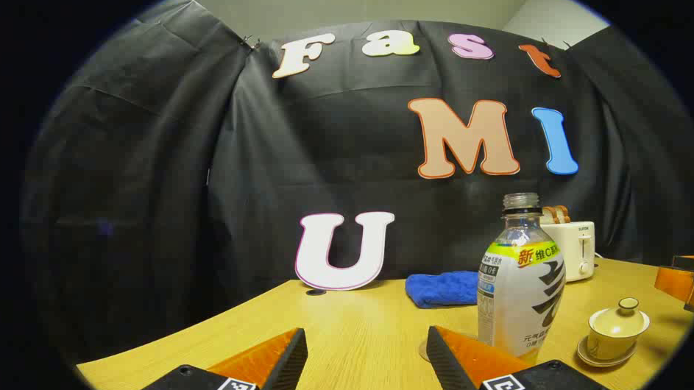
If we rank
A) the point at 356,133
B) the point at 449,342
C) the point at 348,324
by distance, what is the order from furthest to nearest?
the point at 356,133 → the point at 348,324 → the point at 449,342

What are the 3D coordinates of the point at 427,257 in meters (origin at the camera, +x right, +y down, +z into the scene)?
(0.257, 0.225, 0.696)

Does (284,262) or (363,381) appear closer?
(363,381)

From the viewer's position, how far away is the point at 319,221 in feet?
2.408

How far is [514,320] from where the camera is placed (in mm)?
146

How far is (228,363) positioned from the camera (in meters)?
0.077

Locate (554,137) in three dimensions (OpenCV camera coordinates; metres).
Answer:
(0.802, -0.307, 0.639)

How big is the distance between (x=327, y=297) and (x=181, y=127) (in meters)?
0.746

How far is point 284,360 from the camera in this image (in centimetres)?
8.8

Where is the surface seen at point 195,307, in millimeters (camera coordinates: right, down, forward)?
(-501, 382, 559)

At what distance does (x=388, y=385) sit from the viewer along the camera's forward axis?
6.38 inches

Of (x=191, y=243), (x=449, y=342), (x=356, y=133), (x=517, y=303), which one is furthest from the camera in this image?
(x=356, y=133)

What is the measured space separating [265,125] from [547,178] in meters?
1.066

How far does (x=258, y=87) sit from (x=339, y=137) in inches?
17.83

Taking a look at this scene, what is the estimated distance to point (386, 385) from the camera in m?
0.164

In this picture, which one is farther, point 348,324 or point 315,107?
point 315,107

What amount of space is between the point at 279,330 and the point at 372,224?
464 mm

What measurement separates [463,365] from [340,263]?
2.170ft

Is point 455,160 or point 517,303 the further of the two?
point 455,160

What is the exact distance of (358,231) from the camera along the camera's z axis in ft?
2.438

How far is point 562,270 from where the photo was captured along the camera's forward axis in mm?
139

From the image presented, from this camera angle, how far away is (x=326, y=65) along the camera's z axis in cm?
91.0

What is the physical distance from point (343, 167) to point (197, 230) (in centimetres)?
53.3
